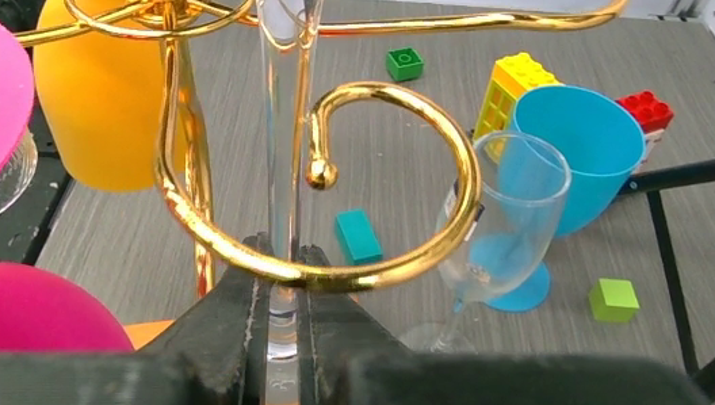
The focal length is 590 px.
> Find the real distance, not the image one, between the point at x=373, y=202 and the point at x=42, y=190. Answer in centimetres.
Best guess: 30.8 cm.
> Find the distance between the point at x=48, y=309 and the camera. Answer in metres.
I'd say 0.151 m.
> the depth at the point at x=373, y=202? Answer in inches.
Around 21.6 in.
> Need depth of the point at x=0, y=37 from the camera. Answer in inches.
4.1 in, roughly.
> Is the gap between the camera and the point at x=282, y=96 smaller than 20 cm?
yes
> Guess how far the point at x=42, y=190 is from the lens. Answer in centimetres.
It's about 51.7 cm away.
